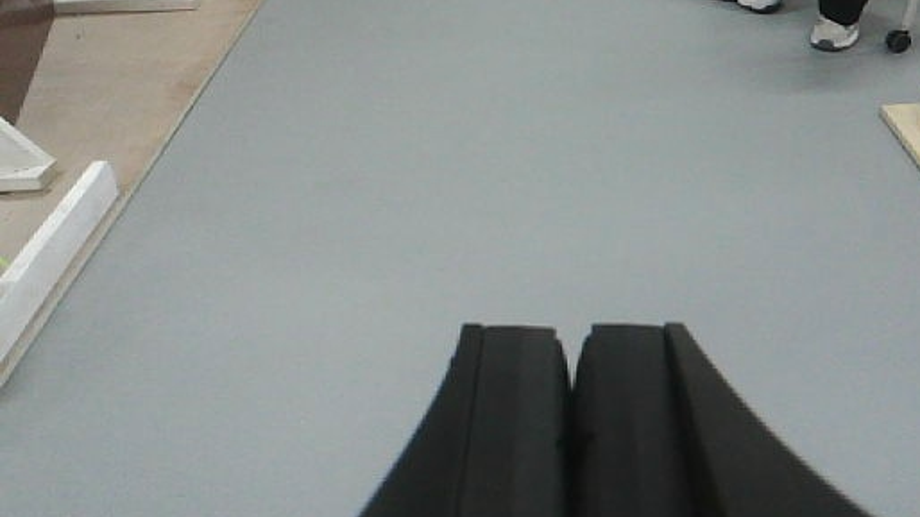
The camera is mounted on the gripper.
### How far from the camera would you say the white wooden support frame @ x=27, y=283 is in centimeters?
145.3 cm

